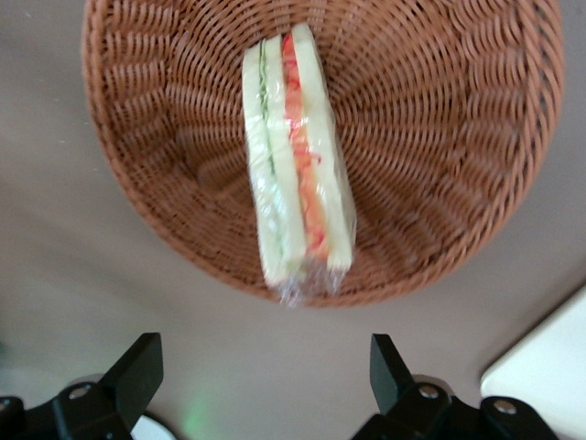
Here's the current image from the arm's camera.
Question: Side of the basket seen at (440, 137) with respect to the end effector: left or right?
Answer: Right

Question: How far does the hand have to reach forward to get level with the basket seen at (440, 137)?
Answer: 10.7 centimeters

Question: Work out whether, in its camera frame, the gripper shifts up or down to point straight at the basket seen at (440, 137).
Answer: Up

